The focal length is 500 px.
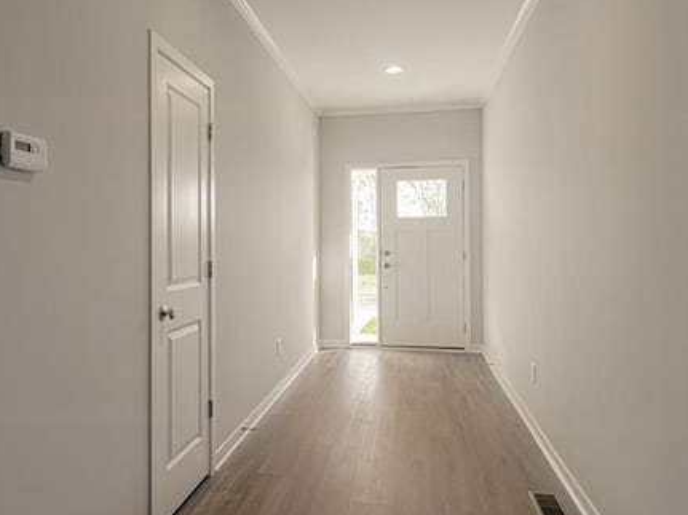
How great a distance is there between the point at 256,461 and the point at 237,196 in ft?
5.00

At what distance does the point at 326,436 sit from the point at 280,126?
2.41 meters

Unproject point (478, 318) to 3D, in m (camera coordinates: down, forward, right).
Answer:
(0.65, 5.58, 1.45)

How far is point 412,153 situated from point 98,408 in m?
4.52

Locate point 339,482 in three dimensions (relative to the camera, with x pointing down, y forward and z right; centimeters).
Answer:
(111, 257, -3)

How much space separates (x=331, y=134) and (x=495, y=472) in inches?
158

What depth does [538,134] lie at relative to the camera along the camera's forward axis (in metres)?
3.01

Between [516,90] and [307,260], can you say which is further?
[307,260]

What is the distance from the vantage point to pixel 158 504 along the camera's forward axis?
2077 mm

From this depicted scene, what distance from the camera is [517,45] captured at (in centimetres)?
356

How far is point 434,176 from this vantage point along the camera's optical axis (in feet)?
18.4

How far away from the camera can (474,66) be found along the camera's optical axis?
13.9ft

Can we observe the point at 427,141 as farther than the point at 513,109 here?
Yes

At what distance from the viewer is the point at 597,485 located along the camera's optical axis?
2166mm

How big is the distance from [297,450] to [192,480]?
0.70 m

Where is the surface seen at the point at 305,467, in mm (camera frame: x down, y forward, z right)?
(1112, 2733, -208)

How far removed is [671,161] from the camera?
1474mm

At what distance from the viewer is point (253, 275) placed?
335cm

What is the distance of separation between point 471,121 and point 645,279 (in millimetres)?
4169

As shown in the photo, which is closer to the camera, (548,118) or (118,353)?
(118,353)

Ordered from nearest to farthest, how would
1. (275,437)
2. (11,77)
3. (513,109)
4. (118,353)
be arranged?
(11,77) < (118,353) < (275,437) < (513,109)

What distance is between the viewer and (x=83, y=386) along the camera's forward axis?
1.61 metres

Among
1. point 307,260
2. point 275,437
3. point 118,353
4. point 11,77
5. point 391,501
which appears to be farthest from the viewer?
point 307,260
